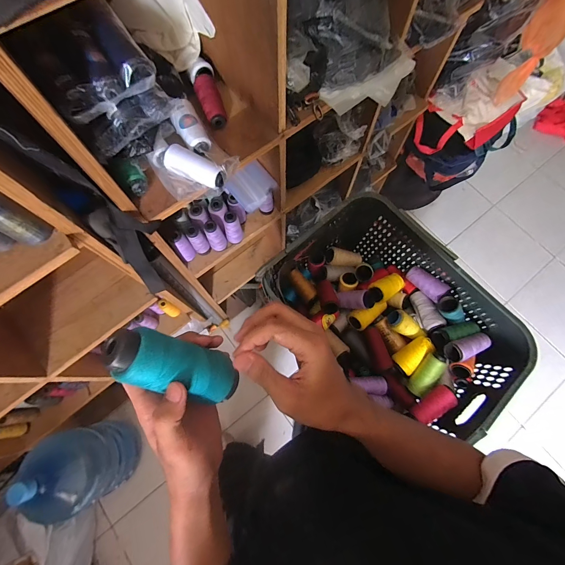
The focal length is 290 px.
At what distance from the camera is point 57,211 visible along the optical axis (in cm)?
44.9

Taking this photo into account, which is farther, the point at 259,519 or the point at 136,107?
the point at 136,107

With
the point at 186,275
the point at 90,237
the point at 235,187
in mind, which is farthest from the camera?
the point at 186,275

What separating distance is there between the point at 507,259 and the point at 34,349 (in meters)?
1.926

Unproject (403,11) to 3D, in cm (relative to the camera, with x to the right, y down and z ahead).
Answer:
(24.1, -53.8, 57.8)

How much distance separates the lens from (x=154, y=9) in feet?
1.739

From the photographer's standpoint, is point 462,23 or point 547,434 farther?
point 547,434

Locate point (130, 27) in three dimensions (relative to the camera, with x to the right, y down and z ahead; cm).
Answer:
(-27.2, -45.6, 52.0)

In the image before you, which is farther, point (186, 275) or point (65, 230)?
point (186, 275)

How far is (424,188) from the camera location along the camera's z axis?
1.441 meters

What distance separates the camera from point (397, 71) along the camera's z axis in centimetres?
62.8

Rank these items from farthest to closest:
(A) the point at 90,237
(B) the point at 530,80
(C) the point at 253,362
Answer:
(B) the point at 530,80
(A) the point at 90,237
(C) the point at 253,362

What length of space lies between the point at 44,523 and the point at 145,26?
1.414 m

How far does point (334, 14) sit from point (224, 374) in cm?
67.3

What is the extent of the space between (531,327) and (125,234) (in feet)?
5.766

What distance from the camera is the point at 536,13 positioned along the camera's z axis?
761 mm

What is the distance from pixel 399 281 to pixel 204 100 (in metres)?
0.625

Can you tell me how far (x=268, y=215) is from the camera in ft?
2.840

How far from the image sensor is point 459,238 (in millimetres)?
1543

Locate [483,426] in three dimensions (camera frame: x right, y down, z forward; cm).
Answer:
(40.4, 28.9, 58.5)

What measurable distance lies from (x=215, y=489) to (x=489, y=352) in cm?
70.6

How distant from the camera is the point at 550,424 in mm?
1255

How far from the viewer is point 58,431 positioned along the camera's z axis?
3.000 feet
